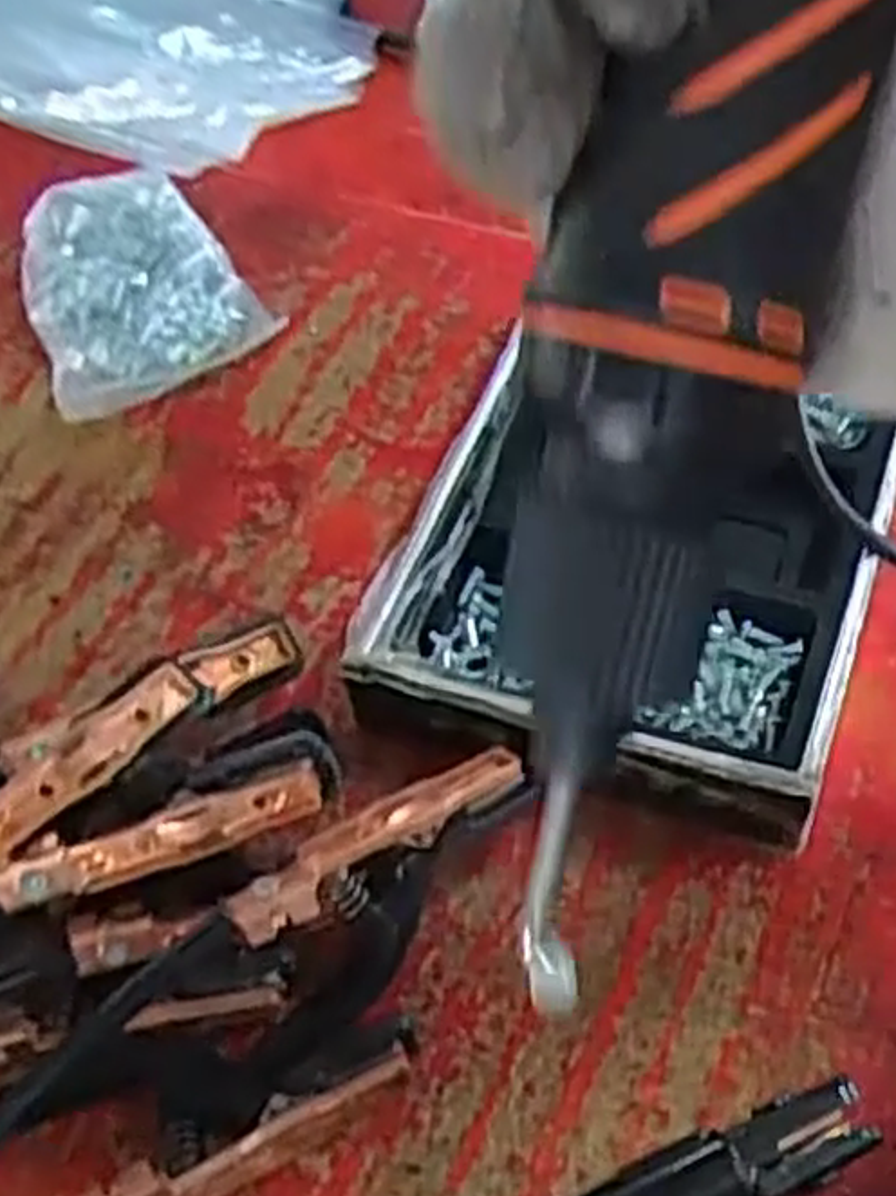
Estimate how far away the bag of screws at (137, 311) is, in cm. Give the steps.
Opposite edges: (61, 417), (275, 314)
Physical size ~ 10.1 cm
Size in pixels = sqrt((275 - 61)**2 + (417 - 314)**2) = 237 px
Focal length ~ 1320 px
Depth = focal length * physical size / size in pixels = 1320 * 10.1 / 237 = 56.3 cm
